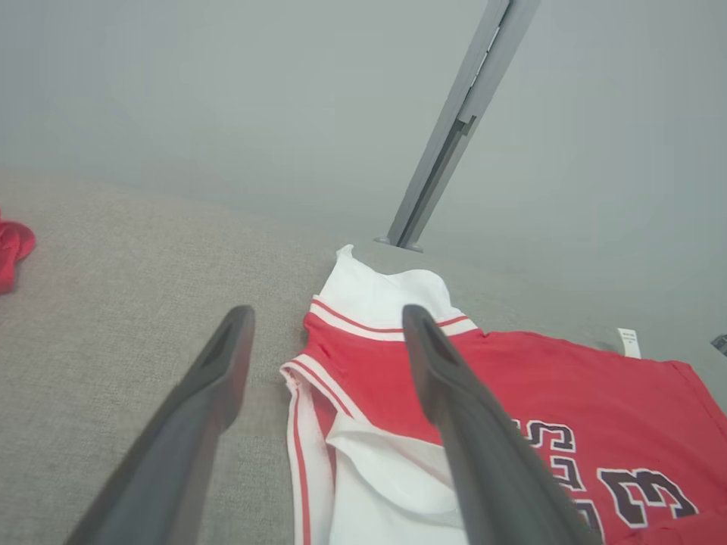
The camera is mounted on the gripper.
Between the point at (98, 360) and the point at (358, 223), the one closer to the camera is the point at (98, 360).
In the depth comparison of the point at (372, 418) and the point at (448, 178), the closer one is the point at (372, 418).
Of the point at (192, 78) and the point at (282, 429), the one with the larger depth is the point at (192, 78).
Measured from the camera, the point at (14, 108) is 54.5 centimeters away.
